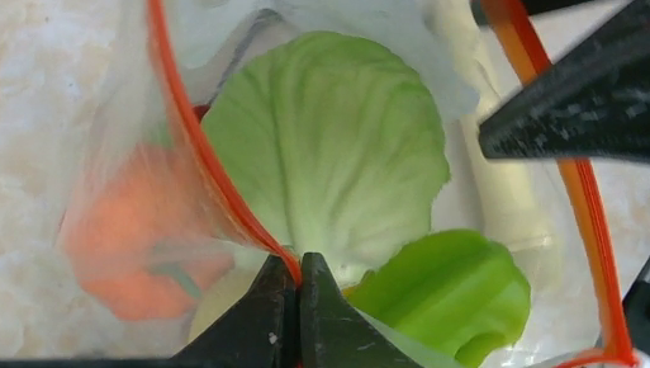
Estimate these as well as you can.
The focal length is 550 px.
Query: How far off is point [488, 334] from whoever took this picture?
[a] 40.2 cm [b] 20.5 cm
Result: b
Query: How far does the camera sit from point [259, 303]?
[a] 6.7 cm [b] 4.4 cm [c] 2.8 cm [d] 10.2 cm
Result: d
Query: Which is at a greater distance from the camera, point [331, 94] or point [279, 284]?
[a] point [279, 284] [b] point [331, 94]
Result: b
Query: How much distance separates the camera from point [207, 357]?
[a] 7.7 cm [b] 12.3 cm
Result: a
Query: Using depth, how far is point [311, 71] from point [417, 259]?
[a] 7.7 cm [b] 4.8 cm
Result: a
